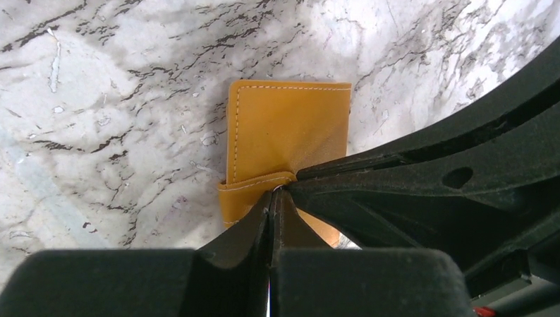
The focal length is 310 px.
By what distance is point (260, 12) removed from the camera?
0.138 meters

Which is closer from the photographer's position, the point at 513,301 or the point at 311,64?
the point at 513,301

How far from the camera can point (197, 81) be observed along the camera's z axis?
132 mm

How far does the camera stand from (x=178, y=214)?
5.77 inches

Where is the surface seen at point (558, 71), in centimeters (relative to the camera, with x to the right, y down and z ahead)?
(8.1, -2.5, 8.5)

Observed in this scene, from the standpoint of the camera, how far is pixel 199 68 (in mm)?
130

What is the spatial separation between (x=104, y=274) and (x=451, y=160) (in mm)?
103

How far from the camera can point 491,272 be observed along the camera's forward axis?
0.336ft

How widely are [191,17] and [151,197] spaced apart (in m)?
0.078

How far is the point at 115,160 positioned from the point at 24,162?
28mm

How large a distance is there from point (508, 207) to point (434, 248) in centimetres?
3.9

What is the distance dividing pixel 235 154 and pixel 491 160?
97 mm

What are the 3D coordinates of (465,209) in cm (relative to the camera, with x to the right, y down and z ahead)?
(6.8, 1.8, 10.9)

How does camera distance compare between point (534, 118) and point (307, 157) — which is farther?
point (307, 157)

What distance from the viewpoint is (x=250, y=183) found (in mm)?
144

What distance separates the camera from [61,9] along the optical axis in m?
0.099

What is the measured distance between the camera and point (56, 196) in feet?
0.378

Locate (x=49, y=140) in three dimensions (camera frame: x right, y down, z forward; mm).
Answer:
(-81, -6, 109)

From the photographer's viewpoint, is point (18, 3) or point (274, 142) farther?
point (274, 142)

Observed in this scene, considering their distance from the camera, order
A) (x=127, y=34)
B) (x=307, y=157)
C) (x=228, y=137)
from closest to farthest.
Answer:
1. (x=127, y=34)
2. (x=228, y=137)
3. (x=307, y=157)

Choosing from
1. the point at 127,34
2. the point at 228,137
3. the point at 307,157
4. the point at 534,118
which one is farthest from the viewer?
the point at 307,157

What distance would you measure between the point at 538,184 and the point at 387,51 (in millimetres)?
134

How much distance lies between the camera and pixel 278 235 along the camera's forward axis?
0.088m
